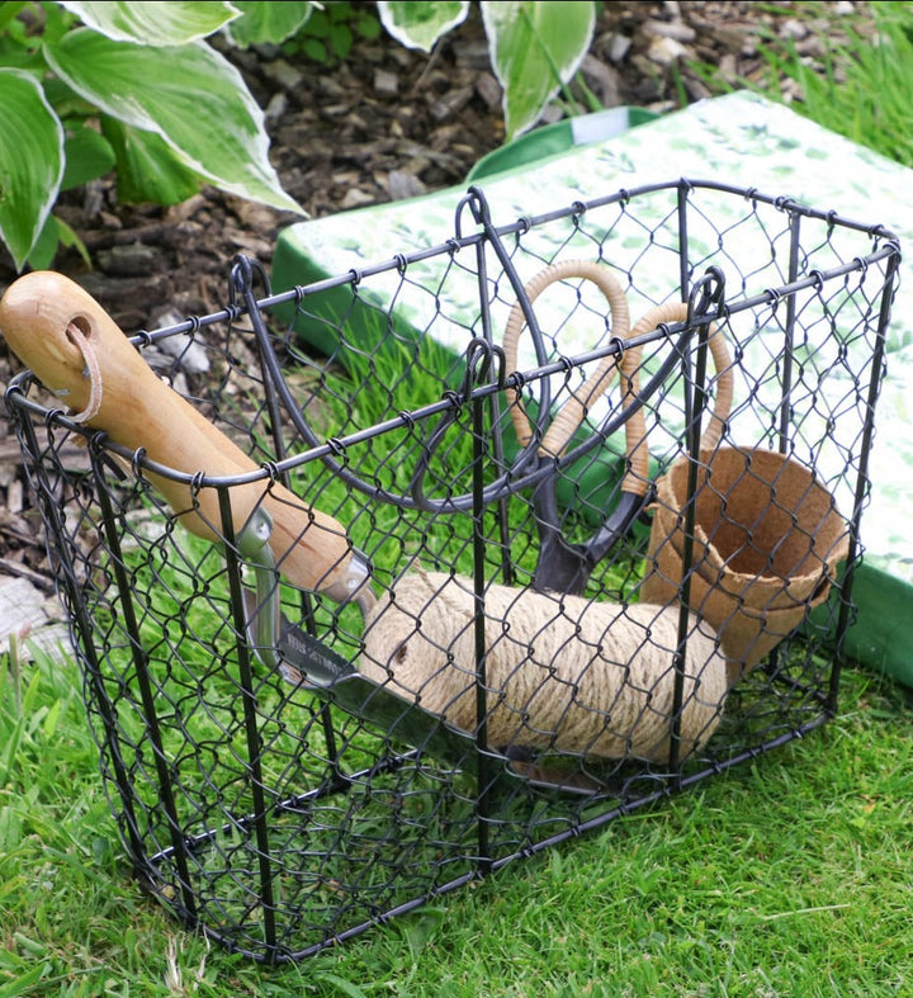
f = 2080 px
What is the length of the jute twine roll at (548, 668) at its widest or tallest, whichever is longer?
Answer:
13.2 cm.
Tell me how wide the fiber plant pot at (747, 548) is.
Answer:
8.1 cm.
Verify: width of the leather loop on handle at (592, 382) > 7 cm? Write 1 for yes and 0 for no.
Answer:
0
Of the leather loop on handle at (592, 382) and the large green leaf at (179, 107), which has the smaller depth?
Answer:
The leather loop on handle.
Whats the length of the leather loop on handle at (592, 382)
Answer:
7.5 cm.
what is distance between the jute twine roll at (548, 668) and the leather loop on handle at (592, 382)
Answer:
11.0 cm.
